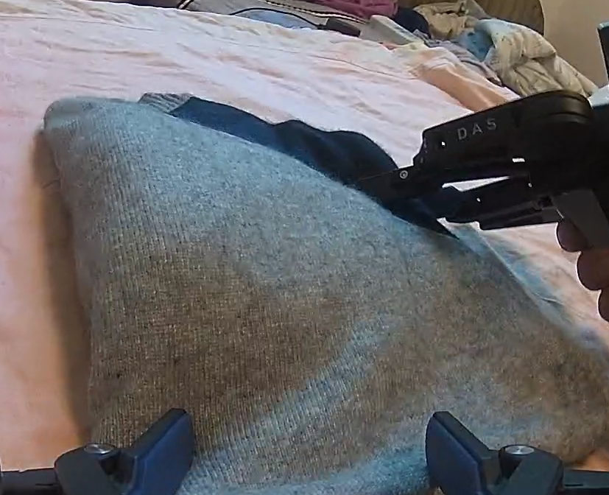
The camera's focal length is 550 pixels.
Range to point x=398, y=309 in centimetres?
Around 20.6 centimeters.
How far is point x=398, y=309 to point x=322, y=268 in centimetres?
The distance is about 3.4 centimeters.
which one closer to camera, point x=22, y=255 or point x=300, y=46?
Point x=22, y=255, I think.
i need the depth for point x=322, y=268
In centimetres, please.
19.9 centimeters or so.
Which one's further back, point x=348, y=306 or point x=411, y=128?
That's point x=411, y=128.
Is the separation between point x=479, y=297 and the camera under 30 centimeters?
yes
